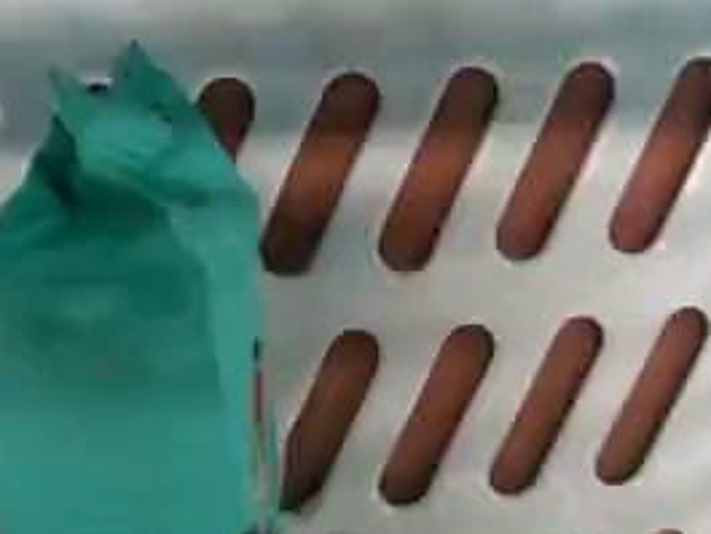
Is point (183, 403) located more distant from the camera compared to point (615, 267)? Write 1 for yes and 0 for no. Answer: 0
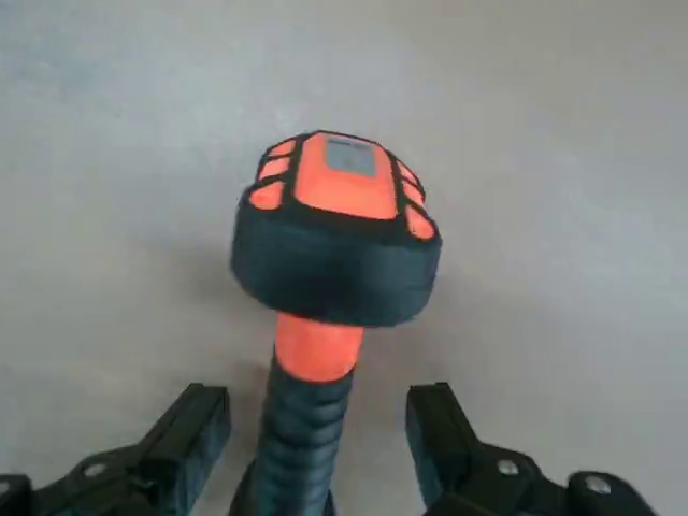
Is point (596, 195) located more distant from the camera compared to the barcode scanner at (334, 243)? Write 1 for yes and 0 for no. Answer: 1
